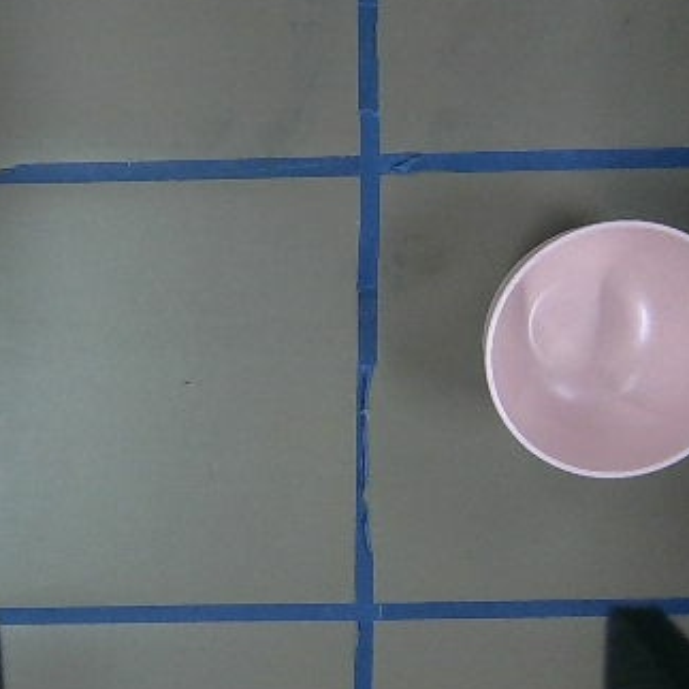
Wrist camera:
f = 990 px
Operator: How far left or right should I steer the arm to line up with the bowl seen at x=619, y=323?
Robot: 7.2 inches to the right, roughly.
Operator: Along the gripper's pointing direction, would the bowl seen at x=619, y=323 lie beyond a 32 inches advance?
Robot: No.
